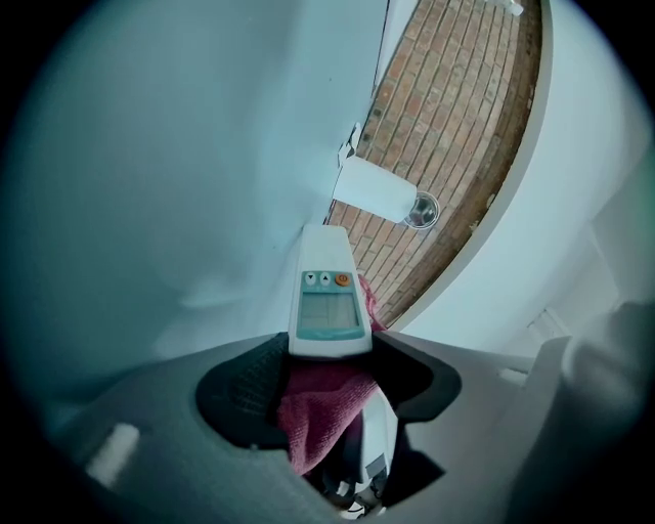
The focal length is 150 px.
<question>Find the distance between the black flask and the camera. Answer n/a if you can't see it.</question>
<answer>n/a</answer>
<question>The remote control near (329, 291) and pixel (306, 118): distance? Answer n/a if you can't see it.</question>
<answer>0.115 meters.</answer>
